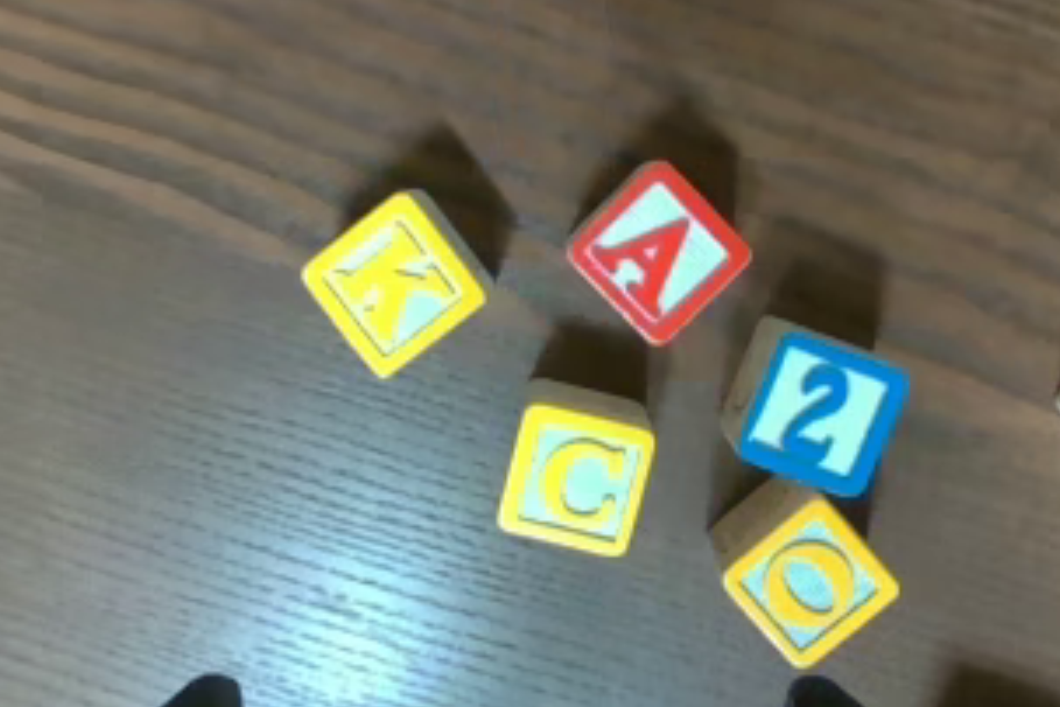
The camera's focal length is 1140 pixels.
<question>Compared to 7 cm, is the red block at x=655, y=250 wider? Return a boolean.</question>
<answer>false</answer>
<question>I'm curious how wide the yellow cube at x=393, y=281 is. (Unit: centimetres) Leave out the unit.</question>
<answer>3.3</answer>
